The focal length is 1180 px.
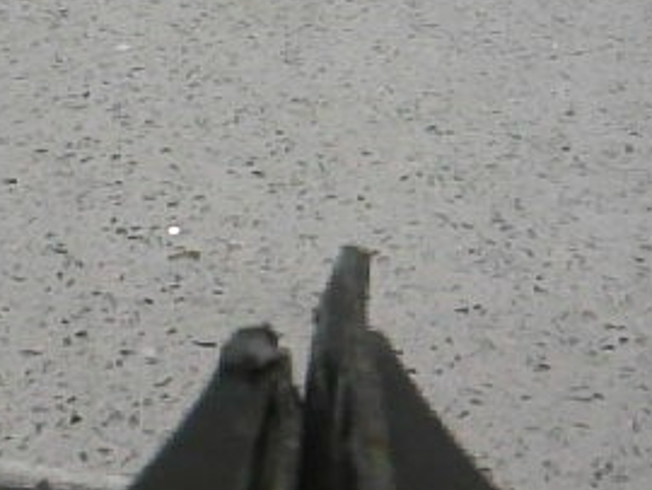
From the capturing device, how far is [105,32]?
1.051ft

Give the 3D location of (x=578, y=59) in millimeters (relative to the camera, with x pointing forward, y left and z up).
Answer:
(339, -73, 54)

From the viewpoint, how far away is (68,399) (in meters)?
0.204

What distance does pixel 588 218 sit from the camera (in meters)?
0.268

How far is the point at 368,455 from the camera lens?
3.60 inches

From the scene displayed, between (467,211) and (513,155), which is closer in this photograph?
(467,211)

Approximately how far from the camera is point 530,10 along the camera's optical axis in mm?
364

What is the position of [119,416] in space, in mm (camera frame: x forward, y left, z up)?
(202, 35, -29)

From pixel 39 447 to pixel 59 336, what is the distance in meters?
0.027

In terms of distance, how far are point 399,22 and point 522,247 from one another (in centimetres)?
11.4

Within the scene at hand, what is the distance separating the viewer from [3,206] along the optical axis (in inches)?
9.78

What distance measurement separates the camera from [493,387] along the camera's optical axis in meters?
0.218

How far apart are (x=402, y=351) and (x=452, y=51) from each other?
13.5 centimetres

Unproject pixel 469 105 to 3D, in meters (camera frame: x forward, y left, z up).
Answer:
(0.308, -0.038, 0.037)

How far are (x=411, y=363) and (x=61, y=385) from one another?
63 mm

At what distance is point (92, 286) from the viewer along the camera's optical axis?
0.230 metres

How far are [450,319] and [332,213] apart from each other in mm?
41

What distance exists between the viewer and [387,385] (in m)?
0.104

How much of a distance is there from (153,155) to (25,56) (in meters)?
0.058
